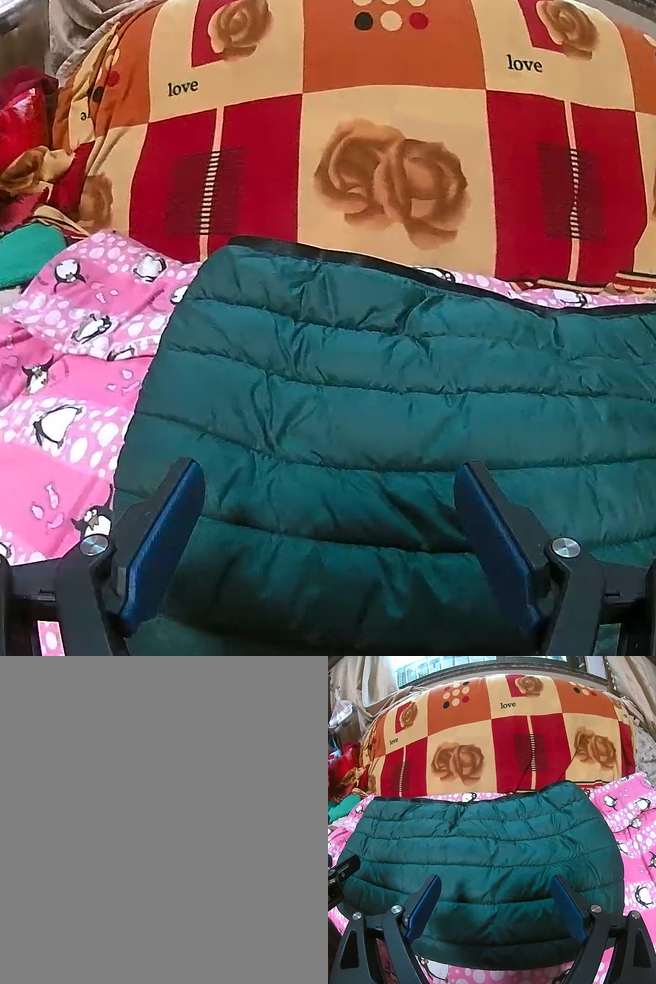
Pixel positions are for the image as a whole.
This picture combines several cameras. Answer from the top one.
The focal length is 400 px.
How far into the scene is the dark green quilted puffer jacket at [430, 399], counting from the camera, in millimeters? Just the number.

187

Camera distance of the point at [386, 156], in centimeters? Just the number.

49.8

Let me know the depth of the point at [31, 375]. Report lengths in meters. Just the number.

0.347

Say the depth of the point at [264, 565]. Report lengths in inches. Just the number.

5.2

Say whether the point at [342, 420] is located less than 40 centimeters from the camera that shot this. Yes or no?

Yes

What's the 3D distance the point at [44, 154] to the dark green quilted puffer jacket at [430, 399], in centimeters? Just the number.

71.1

